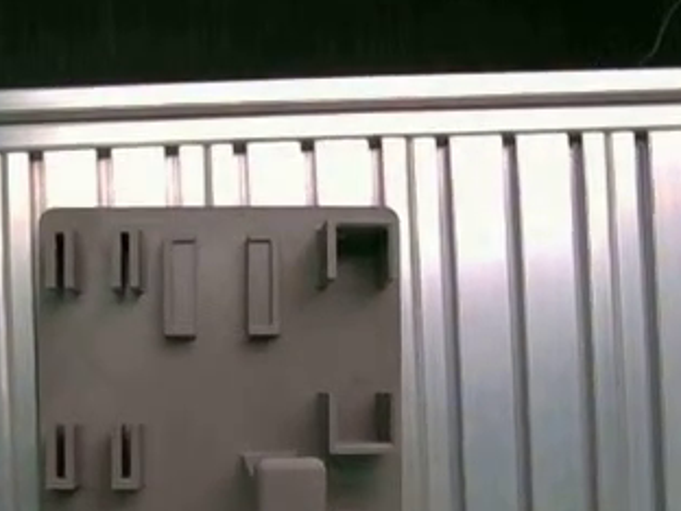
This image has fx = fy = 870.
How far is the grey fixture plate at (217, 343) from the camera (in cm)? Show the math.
Physical size ≈ 20.2 cm
Opposite edges: (41, 400), (401, 396)
Apparent size = √((401 − 41)² + (400 − 396)²) = 360 px
Depth = focal length × physical size ÷ apparent size = 870 × 20.2 ÷ 360 = 48.8 cm
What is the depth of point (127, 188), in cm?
50.2
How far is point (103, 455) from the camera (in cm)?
48.9
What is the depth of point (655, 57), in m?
1.343
